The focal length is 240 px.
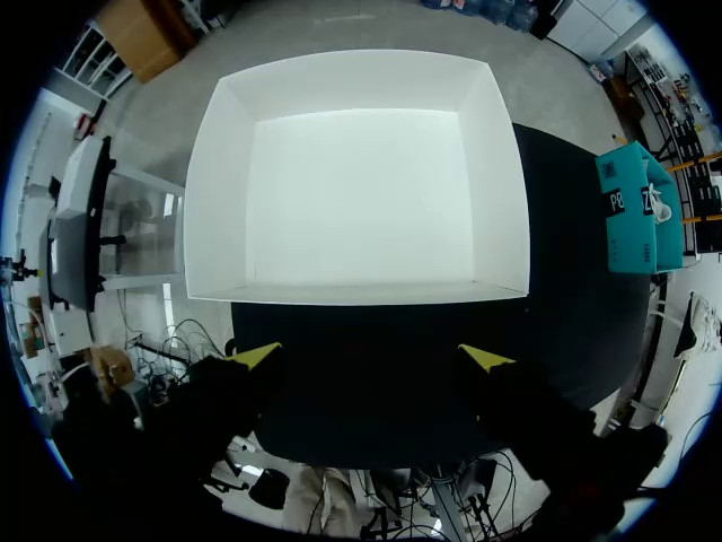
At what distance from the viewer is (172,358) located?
1.130 m

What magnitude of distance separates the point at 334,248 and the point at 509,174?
0.857 feet

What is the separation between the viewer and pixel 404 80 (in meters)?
0.276

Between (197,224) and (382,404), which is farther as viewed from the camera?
(382,404)

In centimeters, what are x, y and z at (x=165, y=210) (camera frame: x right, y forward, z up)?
(-122.9, 104.0, 34.0)

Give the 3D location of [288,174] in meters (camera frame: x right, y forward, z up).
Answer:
(-0.125, 0.351, 0.148)

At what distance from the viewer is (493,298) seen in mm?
213

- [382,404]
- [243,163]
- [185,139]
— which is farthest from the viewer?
[185,139]

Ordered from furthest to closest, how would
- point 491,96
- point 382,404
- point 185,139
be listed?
point 185,139 > point 382,404 > point 491,96

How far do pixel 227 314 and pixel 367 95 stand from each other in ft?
4.174

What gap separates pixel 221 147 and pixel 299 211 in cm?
16.1

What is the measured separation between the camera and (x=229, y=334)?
45.52 inches

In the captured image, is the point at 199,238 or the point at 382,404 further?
the point at 382,404

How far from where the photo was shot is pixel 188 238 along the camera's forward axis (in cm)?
21.5

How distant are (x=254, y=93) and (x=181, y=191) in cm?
126.7

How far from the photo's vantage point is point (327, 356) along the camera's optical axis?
35.6 centimetres

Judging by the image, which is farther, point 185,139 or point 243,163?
point 185,139

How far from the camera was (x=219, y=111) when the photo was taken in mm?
237

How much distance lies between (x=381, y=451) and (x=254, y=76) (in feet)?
2.233

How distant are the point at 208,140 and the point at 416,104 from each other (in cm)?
33.0

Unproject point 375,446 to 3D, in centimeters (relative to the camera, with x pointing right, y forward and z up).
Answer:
(1.8, 36.0, -34.6)

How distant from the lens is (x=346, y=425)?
0.360m

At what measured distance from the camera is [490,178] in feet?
0.902
